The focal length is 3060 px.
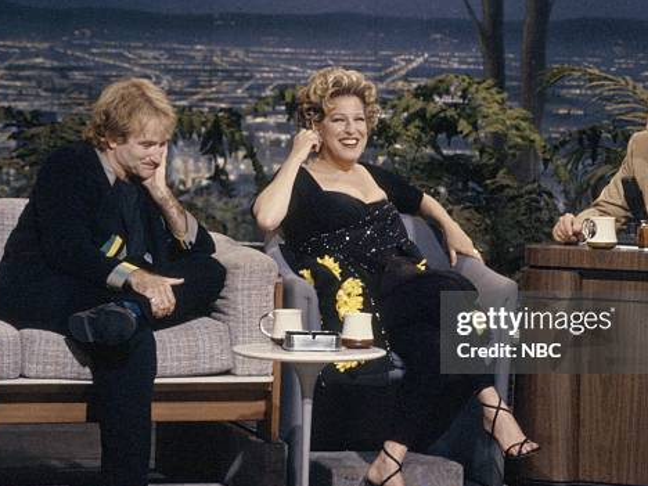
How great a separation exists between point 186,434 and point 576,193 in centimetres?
352

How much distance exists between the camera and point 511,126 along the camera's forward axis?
42.1 feet

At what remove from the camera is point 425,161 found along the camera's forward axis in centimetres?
1274

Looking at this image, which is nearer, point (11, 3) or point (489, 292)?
point (489, 292)

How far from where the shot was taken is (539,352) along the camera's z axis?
886 centimetres

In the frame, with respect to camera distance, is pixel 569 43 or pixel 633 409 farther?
pixel 569 43

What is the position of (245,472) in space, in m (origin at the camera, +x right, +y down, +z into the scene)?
(-0.23, 0.67, 8.97)

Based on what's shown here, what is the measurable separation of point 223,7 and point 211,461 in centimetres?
447

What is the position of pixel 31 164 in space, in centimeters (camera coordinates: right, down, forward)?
(-123, -33, 1281)

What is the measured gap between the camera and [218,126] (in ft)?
42.5

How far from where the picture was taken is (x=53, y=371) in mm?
8324

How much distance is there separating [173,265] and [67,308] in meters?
0.47

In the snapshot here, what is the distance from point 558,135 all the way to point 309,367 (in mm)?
6033

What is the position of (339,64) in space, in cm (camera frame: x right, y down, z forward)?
(7, -81, 1380)

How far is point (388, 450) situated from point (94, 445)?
2023 millimetres

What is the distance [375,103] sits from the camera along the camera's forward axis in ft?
31.6

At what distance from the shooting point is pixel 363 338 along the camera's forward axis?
8.00 m

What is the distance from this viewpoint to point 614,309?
28.7ft

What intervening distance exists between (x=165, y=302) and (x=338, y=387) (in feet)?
5.75

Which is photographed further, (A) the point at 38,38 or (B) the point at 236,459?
(A) the point at 38,38

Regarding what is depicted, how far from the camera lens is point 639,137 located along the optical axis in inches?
372
